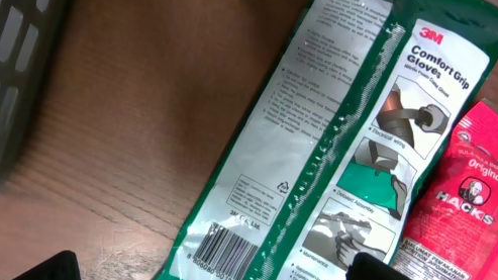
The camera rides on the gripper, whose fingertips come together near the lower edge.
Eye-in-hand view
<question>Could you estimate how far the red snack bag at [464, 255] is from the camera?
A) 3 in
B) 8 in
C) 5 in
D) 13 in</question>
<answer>B</answer>
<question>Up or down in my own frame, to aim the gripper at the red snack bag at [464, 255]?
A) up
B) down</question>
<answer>B</answer>
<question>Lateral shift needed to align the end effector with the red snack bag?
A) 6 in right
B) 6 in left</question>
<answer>A</answer>
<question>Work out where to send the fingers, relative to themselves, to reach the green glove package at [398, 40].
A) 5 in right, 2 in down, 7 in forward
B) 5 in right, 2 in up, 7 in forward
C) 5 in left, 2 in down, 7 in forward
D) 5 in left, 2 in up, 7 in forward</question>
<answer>B</answer>
